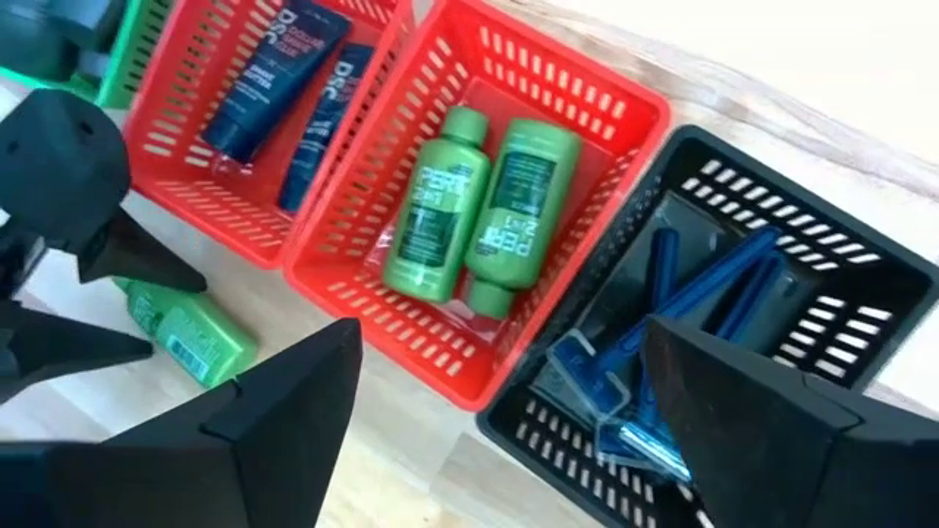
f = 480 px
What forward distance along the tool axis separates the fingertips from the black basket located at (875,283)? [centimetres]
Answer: 8.1 centimetres or so.
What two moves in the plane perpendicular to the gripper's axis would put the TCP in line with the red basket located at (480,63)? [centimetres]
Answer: Move the gripper 0.4 centimetres left and 6.5 centimetres up.
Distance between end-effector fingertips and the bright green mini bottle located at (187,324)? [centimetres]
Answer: The gap is 23.8 centimetres.
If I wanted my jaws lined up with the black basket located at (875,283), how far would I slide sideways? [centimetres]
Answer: It comes to 15.4 centimetres right.
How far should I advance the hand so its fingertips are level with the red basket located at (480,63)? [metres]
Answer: Around 0.171 metres forward.
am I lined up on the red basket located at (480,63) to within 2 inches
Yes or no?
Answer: no
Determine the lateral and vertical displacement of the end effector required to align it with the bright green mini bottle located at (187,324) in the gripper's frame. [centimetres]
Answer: You'd move 17.2 centimetres left and 7.4 centimetres down.
